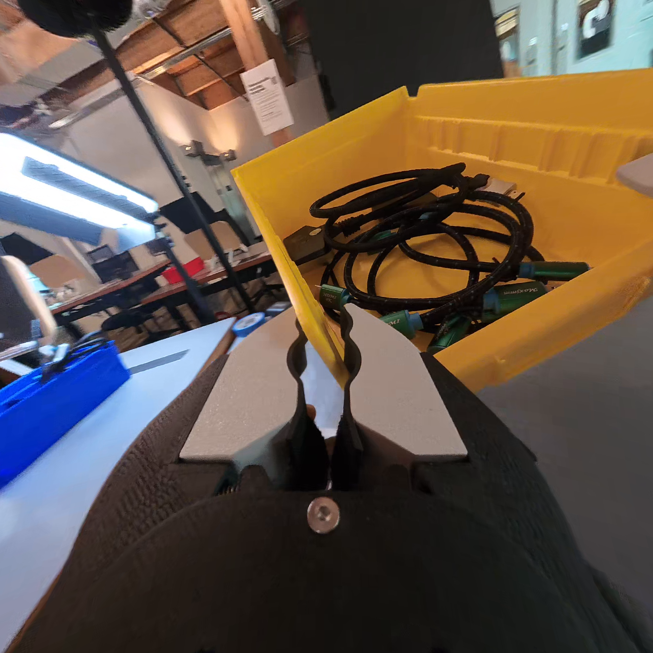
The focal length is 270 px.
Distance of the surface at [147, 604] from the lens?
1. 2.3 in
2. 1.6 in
2
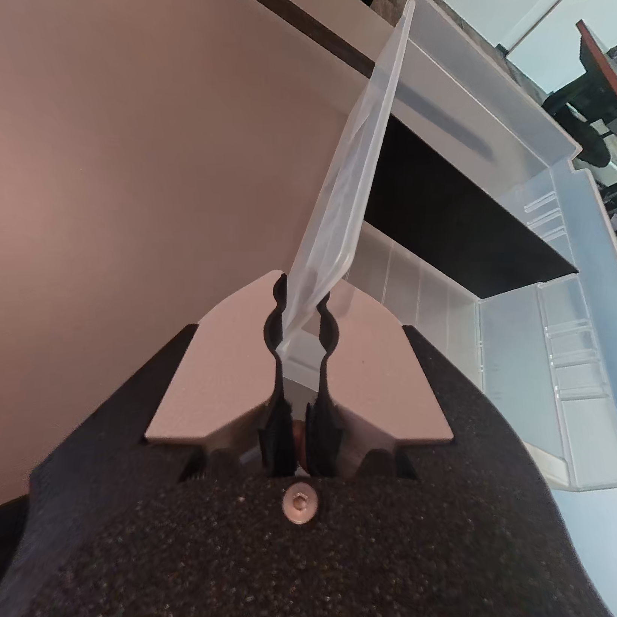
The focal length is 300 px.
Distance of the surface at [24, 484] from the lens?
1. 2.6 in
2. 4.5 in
2
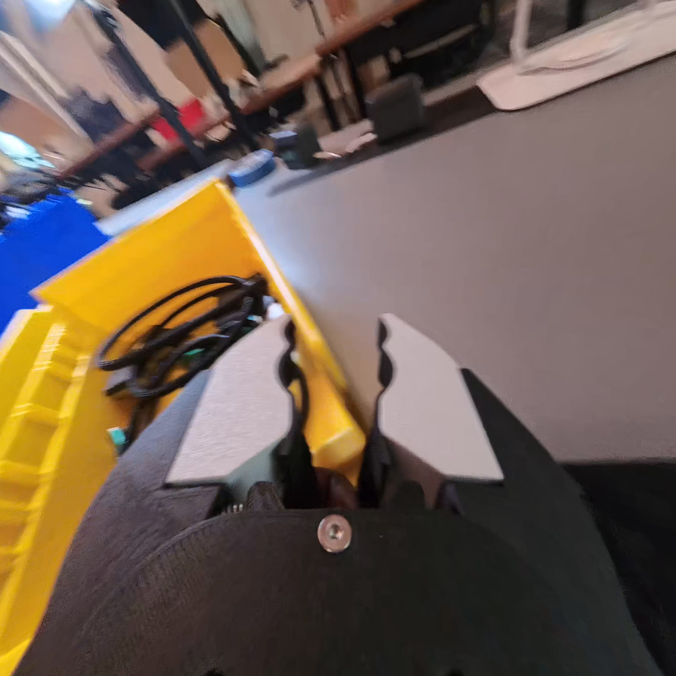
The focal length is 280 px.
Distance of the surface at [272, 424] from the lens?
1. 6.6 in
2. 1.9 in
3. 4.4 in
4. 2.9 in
4
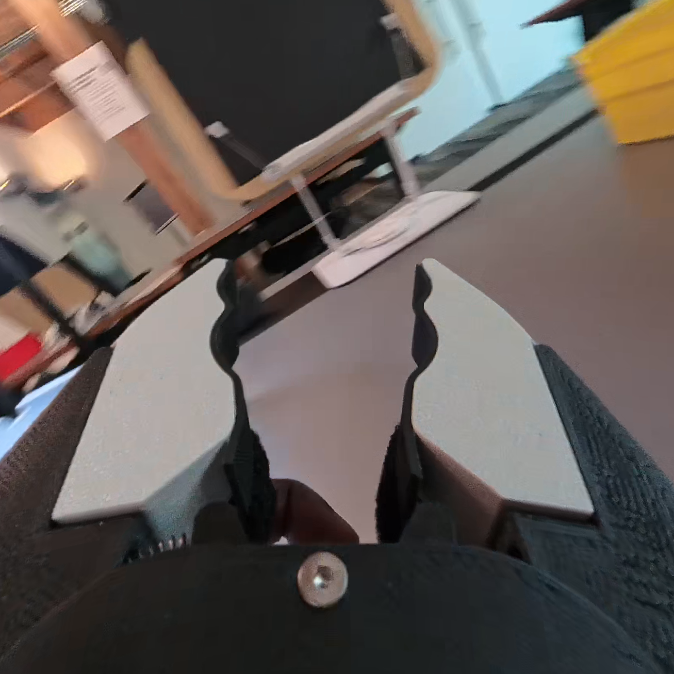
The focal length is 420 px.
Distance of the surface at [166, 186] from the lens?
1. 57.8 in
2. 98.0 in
2
